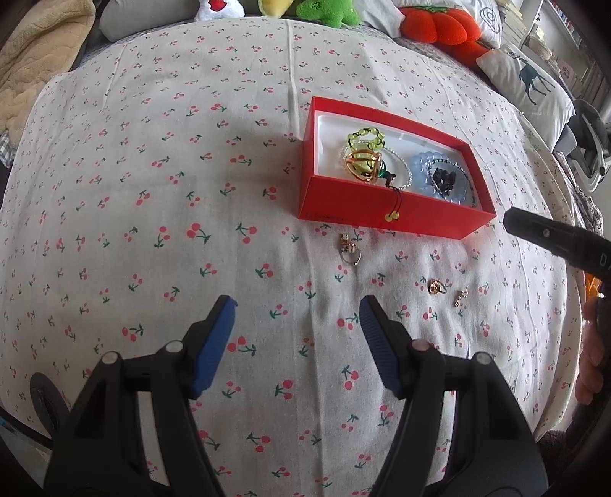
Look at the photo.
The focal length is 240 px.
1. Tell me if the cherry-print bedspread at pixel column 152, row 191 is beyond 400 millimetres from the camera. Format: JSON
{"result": false}
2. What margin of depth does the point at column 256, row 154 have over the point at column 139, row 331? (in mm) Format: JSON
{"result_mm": 70}
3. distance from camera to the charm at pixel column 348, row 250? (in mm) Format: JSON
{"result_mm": 181}
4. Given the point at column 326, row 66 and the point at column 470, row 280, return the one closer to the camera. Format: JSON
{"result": "point at column 470, row 280"}
